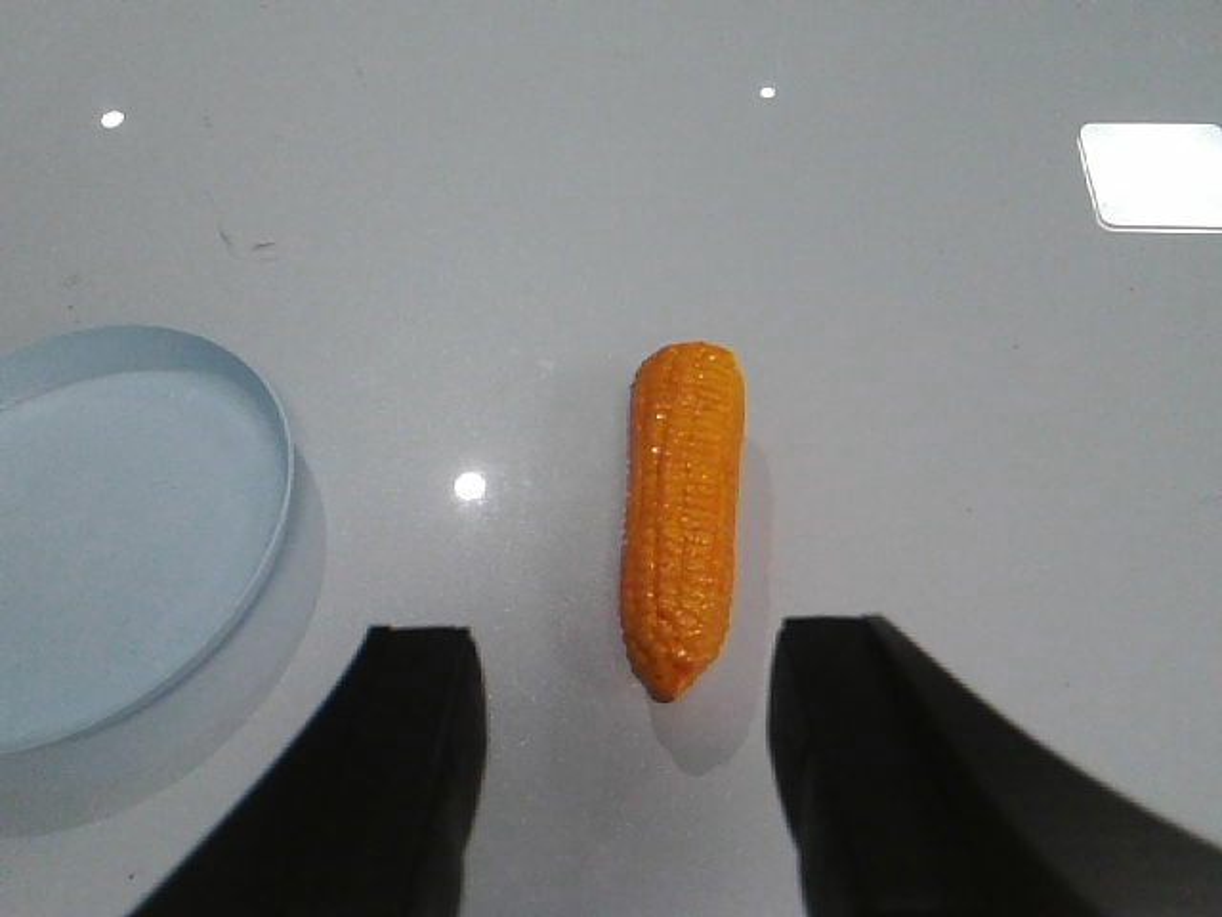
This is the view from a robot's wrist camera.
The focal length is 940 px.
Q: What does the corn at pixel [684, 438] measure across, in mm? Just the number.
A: 37
